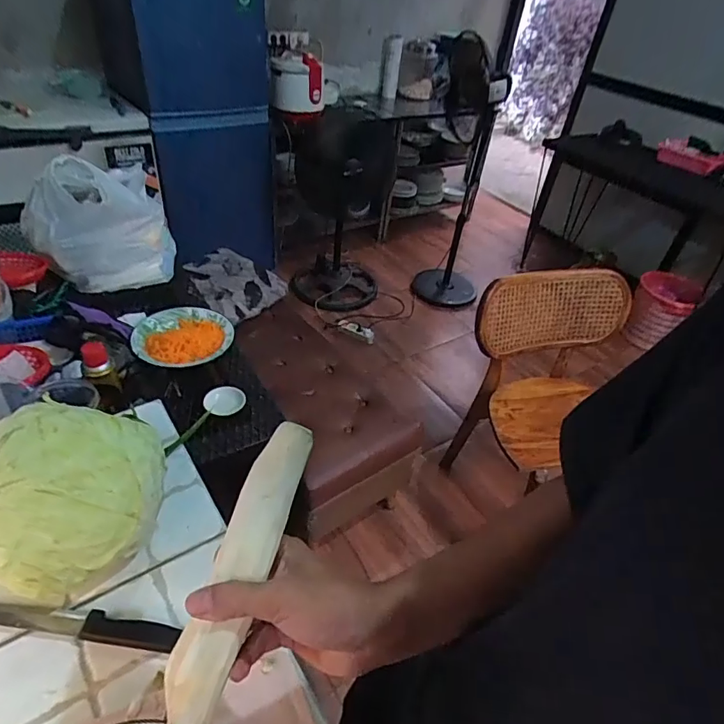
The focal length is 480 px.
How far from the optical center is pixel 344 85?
2.193 m

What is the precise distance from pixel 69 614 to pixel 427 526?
131.1cm

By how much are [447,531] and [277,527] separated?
1.401 metres

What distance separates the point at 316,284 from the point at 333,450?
1380 mm

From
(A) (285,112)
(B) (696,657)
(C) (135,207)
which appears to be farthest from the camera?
(A) (285,112)

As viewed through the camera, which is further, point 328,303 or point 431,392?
point 328,303

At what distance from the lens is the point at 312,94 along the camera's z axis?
6.857 ft

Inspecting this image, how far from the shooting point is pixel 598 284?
1.472 meters

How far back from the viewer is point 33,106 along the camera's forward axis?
65.07 inches

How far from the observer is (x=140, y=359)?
3.178 feet

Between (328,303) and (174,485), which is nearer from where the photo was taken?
(174,485)

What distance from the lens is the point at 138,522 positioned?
1.563ft

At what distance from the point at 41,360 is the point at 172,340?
237 millimetres

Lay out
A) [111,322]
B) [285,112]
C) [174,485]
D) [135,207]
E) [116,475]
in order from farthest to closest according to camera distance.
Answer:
[285,112]
[135,207]
[111,322]
[174,485]
[116,475]

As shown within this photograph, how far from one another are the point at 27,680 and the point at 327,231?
240.0 centimetres

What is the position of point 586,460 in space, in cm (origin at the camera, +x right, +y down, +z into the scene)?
(17.6, 7.8, 37.9)

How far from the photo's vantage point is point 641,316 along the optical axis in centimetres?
239.1

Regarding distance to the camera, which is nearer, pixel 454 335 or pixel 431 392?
pixel 431 392

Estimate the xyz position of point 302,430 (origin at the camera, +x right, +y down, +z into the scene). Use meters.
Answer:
(-0.045, 0.053, 0.369)

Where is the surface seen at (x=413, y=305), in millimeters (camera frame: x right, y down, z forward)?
(283, -307, 2647)

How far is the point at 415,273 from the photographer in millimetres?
2861

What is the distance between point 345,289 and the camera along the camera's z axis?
2.556 meters

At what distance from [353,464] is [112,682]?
0.920 metres
